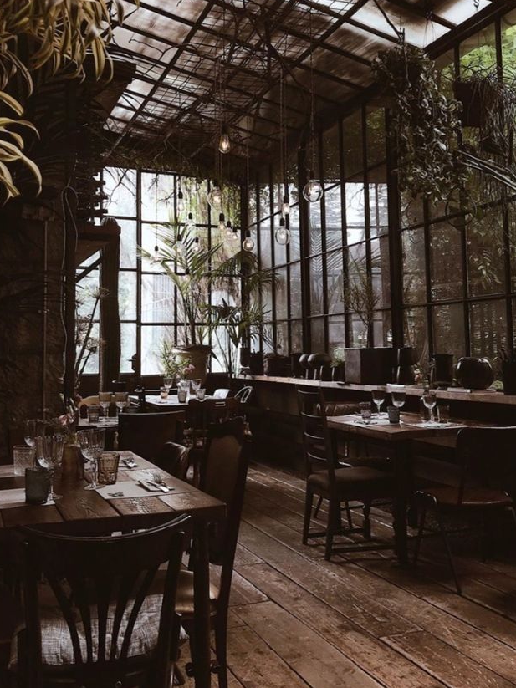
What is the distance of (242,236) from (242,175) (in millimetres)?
980

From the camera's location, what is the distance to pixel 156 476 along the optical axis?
2546mm

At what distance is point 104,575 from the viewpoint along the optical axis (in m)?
1.52

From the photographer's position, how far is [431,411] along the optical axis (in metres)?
4.39

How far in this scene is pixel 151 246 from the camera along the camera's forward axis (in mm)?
10315

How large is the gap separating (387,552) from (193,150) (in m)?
7.61

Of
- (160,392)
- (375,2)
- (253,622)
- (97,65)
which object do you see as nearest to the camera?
(97,65)

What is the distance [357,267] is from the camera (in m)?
7.09

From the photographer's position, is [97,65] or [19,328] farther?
[19,328]

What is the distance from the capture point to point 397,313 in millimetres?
6330

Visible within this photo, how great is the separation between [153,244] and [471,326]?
20.4 ft

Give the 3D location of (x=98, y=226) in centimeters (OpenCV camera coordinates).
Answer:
(-134, -98, 547)

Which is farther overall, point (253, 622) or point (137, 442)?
point (137, 442)

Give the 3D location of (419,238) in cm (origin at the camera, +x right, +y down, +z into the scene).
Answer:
(149, -98, 605)

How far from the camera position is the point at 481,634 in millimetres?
3010

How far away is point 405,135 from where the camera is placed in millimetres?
4470

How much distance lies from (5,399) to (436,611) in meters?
2.37

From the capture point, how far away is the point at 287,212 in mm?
6646

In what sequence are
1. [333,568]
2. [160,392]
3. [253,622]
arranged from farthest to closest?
[160,392], [333,568], [253,622]

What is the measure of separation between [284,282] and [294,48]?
3.09 metres

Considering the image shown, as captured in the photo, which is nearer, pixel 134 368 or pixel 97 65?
pixel 97 65

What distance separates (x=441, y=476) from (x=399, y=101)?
9.12 feet

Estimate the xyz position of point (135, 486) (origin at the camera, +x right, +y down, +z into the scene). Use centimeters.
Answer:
(-45, 52, 240)
